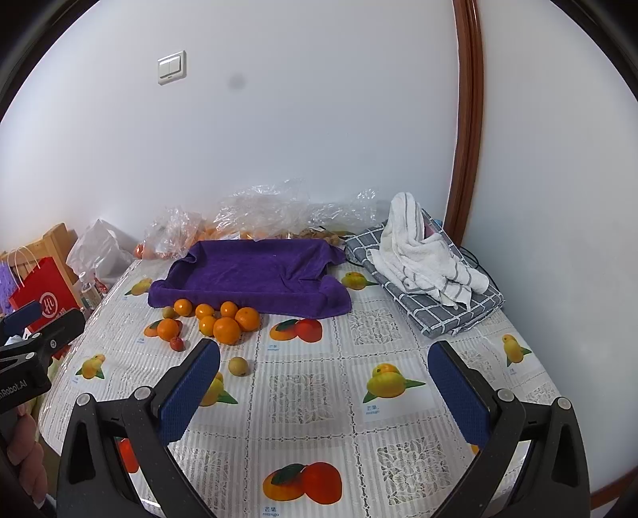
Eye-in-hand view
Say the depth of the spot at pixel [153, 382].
27.0 cm
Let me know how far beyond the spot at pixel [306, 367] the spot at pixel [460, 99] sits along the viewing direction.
16.1 cm
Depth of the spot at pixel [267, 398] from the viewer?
27.7 cm
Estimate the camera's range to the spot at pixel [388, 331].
37.7 cm
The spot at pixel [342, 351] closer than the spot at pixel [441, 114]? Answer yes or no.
yes
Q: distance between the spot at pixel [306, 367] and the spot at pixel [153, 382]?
23.4 cm
